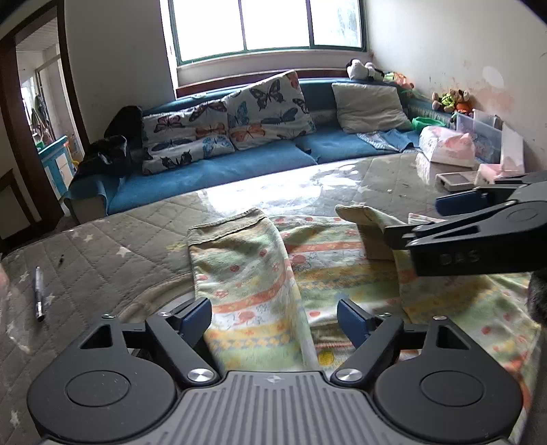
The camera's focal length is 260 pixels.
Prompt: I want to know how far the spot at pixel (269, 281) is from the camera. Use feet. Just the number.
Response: 0.8

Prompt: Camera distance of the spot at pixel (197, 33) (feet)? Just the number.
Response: 5.9

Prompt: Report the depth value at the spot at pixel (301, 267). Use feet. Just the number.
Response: 0.8

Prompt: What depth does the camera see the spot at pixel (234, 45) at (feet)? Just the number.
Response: 6.5

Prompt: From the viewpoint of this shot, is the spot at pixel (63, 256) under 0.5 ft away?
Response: No

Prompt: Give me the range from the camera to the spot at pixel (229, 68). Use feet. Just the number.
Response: 6.6

